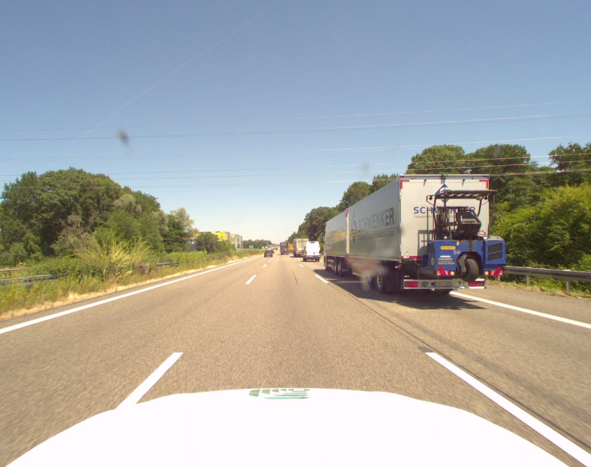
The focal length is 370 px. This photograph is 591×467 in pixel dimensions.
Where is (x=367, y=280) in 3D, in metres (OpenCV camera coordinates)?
(3.03, 1.99, 16.12)

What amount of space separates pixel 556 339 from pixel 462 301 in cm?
468

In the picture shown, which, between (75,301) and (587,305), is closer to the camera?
(587,305)

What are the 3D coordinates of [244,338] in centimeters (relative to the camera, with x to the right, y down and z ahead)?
(-91, 182, 646)

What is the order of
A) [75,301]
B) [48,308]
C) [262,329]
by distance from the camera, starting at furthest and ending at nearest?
[75,301] > [48,308] > [262,329]

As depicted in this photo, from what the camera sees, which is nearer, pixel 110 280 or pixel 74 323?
pixel 74 323

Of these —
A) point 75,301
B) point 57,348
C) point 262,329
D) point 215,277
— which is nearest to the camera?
point 57,348

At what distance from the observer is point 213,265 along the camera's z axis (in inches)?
1442

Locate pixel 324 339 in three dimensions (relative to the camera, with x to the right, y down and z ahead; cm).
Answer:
(47, 178, 633)

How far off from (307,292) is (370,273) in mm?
2630

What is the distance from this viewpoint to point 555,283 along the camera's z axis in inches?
648

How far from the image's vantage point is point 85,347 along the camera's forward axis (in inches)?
228

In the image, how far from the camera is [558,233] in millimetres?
17941

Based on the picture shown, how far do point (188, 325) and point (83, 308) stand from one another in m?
4.33

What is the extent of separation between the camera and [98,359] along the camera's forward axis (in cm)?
510

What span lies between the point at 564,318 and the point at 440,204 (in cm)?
359

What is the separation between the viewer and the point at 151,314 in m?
8.89

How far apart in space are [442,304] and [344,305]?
273 centimetres

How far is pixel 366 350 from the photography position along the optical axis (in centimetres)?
576

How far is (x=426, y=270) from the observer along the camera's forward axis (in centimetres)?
1043

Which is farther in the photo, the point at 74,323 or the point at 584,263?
the point at 584,263

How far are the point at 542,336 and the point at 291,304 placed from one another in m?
5.76

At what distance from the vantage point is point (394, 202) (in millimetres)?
11261
